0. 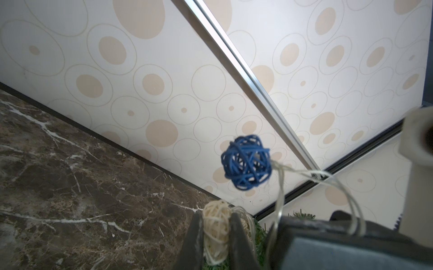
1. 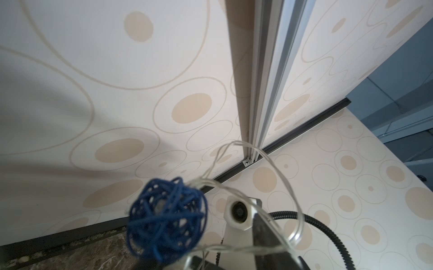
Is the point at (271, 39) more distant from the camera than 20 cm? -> No
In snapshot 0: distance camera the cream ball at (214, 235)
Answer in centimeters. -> Roughly 8.4 cm
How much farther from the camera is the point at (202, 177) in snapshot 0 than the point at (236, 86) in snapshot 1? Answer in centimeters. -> 46.5 cm
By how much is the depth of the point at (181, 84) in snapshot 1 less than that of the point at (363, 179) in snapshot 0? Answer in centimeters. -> 54.9 cm
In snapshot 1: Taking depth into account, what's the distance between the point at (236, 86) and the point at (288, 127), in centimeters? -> Roughly 46.2 cm
